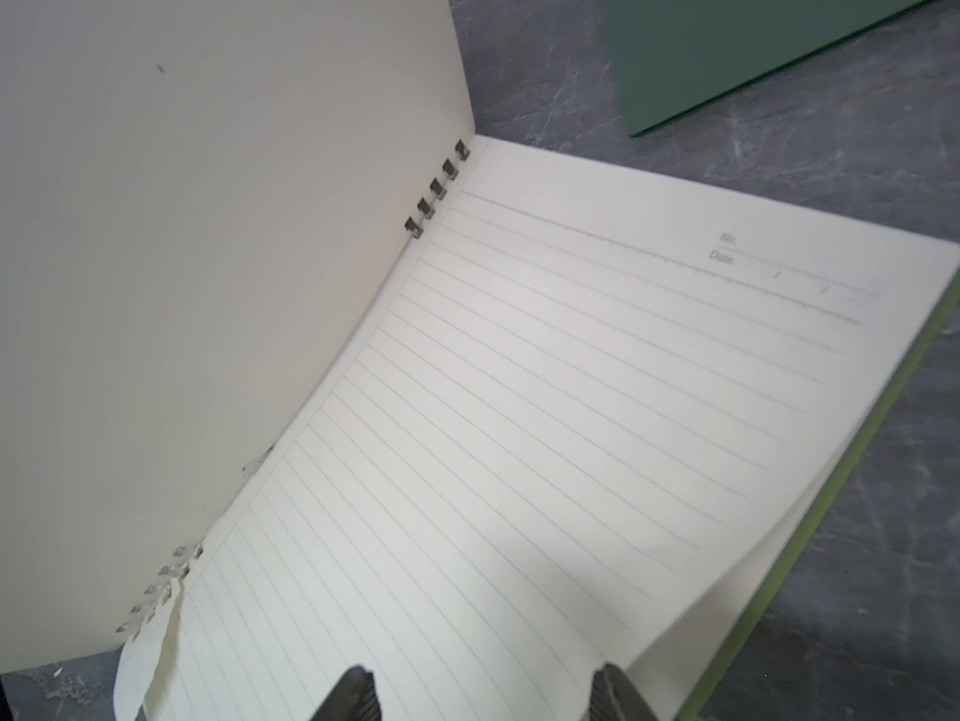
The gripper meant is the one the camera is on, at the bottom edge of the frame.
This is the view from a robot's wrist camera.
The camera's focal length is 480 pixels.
sideways offset of the cream top page at (627, 348) from fingertips: right by 0.04 m
the dark green notebook at (693, 41) alignment move from the gripper's centerline: right by 0.08 m, up by 0.13 m
fingertips to the dark green notebook at (693, 41) along approach axis: 0.16 m
the cream top page at (627, 348) approach-axis distance ahead of gripper: 0.08 m
